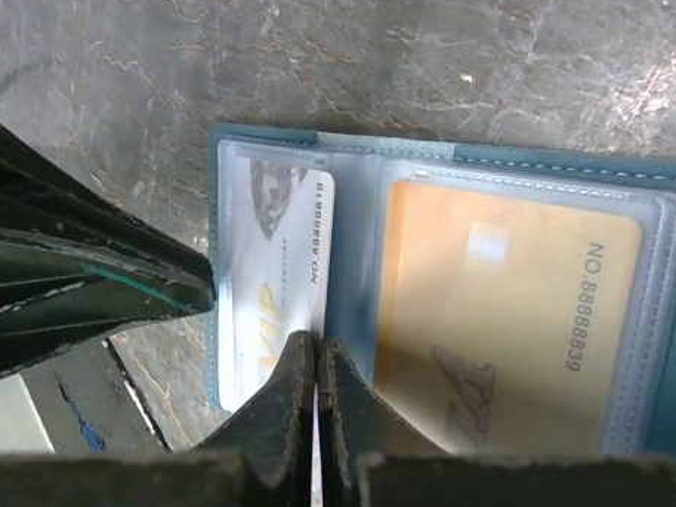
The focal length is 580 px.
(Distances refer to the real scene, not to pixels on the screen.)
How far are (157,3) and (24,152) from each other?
0.297 feet

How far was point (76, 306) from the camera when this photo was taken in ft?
0.559

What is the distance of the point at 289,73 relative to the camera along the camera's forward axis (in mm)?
172

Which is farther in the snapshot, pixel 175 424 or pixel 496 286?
pixel 175 424

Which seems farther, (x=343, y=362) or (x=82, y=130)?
(x=82, y=130)

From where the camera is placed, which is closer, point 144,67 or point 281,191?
point 281,191

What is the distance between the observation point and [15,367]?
171mm

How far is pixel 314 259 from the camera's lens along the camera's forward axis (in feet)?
0.480

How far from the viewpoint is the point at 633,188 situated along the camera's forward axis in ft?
0.323

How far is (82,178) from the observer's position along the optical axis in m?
0.285

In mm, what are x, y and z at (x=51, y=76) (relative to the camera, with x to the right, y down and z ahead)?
(-148, -91, 298)

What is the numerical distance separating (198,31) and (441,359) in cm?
14.4

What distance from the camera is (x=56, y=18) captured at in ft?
0.935

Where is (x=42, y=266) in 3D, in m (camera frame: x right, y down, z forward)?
(-0.082, 0.004, 0.158)

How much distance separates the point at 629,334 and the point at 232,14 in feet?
0.497

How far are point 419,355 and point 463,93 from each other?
60 millimetres

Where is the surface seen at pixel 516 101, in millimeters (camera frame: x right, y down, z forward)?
(38, -32, 124)

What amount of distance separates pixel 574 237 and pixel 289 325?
0.081m

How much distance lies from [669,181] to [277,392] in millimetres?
77

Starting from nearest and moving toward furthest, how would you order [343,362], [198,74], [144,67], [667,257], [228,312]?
[667,257], [343,362], [228,312], [198,74], [144,67]

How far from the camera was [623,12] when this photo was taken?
108 mm

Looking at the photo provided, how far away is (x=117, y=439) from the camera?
0.947 ft

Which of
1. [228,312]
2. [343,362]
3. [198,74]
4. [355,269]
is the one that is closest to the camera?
[343,362]
